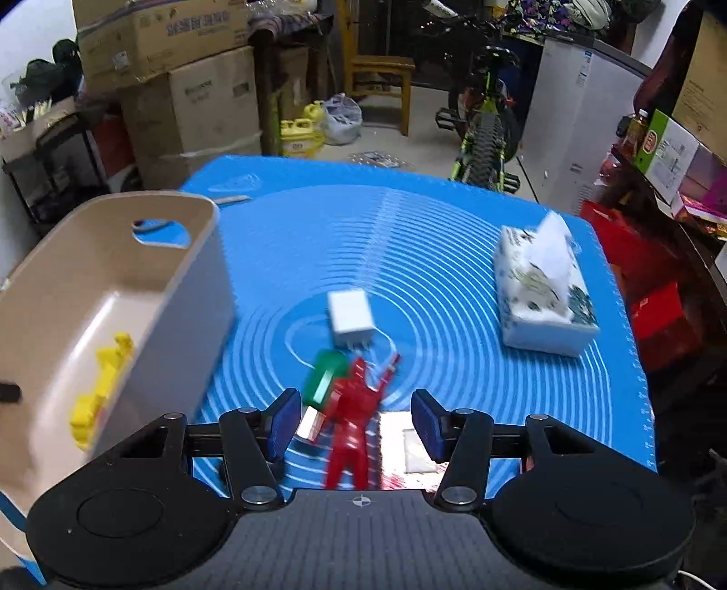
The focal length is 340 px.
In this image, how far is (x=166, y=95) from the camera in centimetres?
62.2

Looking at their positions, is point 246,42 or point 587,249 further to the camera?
point 246,42

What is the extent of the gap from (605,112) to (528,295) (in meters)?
1.195

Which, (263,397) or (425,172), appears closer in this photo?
(263,397)

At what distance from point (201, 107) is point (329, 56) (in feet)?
3.529

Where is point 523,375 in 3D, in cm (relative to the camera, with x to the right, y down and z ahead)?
(14.9, 5.1, 28.9)

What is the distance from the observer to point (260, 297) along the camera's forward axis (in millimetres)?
335

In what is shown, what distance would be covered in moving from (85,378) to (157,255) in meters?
0.153

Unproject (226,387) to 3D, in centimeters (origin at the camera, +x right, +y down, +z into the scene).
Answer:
(-11.8, 5.8, 27.1)

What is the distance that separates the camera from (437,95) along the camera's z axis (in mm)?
2359

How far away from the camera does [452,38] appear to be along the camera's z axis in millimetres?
2006

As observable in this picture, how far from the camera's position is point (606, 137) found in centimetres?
89.8

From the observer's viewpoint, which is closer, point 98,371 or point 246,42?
point 98,371

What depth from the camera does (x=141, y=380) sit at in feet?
0.530

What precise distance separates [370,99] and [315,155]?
3.776 ft

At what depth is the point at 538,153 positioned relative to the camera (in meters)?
1.328

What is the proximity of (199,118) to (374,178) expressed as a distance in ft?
2.140

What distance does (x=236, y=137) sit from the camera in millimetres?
941

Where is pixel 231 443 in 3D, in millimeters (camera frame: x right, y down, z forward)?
(-33, 31, 76)

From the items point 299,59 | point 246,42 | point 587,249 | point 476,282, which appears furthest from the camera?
point 299,59

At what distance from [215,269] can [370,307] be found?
153 mm

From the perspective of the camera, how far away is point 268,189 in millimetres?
468

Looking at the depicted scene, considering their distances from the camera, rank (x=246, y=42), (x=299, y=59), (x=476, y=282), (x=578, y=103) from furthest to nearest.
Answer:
(x=299, y=59)
(x=578, y=103)
(x=246, y=42)
(x=476, y=282)
